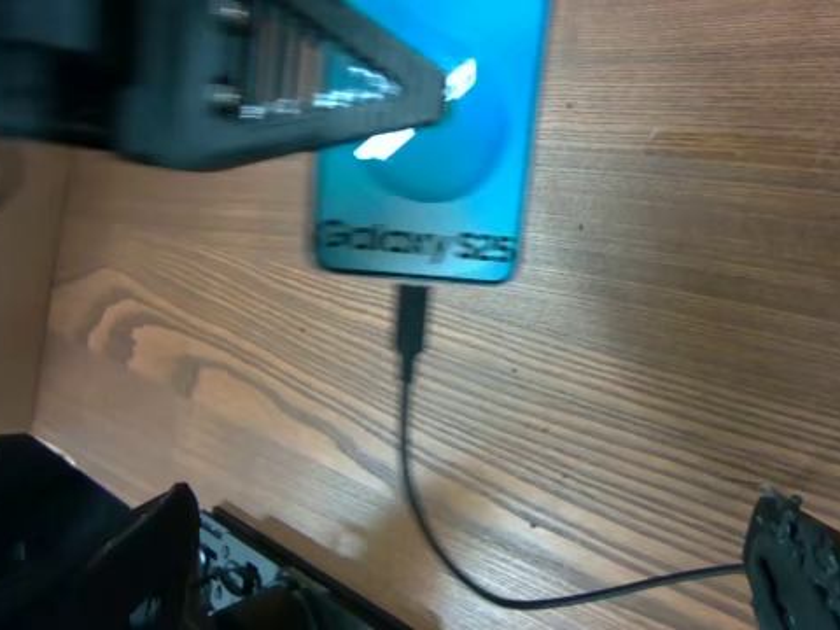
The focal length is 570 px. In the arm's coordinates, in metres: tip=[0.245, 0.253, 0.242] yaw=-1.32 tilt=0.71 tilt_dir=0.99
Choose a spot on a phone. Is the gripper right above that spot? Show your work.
Phone: pixel (422, 189)
Spot straight below the gripper: (705, 407)
Gap right in the image ~ -0.055 m
Gap up in the image ~ 0.080 m
Image right, in the arm's axes = (cos(yaw), sin(yaw)) = (cos(-1.32), sin(-1.32)) = (0.248, -0.969)
Image up, in the arm's axes = (-sin(yaw), cos(yaw)) = (0.969, 0.248)
Move = gap right * image right + gap up * image up = -0.055 * (0.248, -0.969) + 0.080 * (0.969, 0.248) = (0.064, 0.073) m
Goal = tip + move = (0.245, 0.253) + (0.064, 0.073) = (0.309, 0.326) m
Length of the move = sqrt(0.064**2 + 0.073**2) = 0.097 m
Lined up (within 0.02 m)? 0.097 >= 0.02, so no
